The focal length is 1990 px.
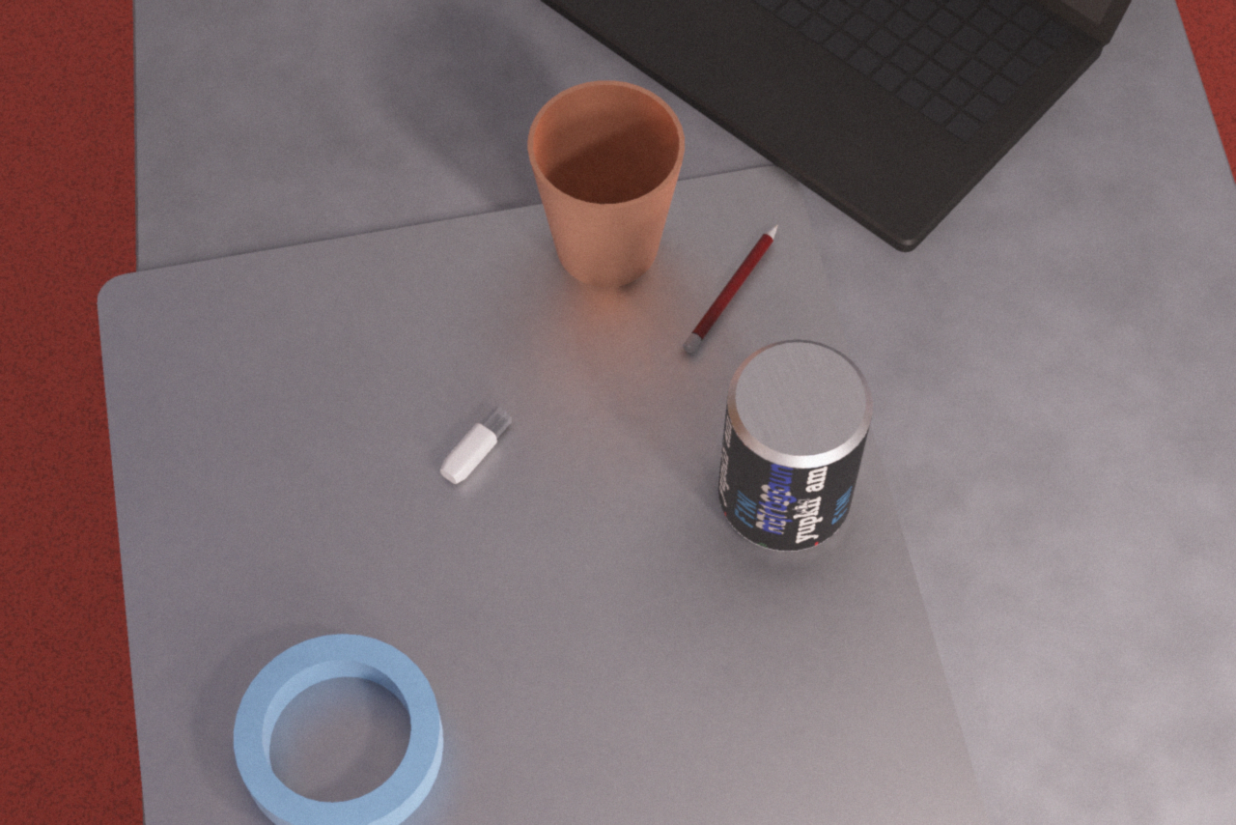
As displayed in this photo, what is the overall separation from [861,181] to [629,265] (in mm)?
157

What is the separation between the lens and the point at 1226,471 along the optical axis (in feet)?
3.66

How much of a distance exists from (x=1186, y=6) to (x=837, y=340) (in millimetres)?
1304

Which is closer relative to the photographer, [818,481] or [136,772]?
[818,481]

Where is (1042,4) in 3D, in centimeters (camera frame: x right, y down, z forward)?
(26.8, -25.8, 125.9)

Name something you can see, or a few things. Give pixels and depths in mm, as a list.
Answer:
- can (793,443): 997 mm

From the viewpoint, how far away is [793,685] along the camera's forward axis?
3.456ft

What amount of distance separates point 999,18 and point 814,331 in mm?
255

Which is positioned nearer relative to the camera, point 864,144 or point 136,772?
point 864,144

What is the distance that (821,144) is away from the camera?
120.8 cm

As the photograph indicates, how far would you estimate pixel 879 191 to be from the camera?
1.19m

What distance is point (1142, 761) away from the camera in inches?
40.80

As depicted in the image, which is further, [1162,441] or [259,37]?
[259,37]

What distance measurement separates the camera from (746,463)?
1017 mm

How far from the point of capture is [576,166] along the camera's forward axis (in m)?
1.16

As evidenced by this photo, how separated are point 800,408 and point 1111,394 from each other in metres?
0.23

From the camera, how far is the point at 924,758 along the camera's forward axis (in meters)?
1.03

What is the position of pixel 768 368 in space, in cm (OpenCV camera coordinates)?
(7.7, -2.2, 101.8)
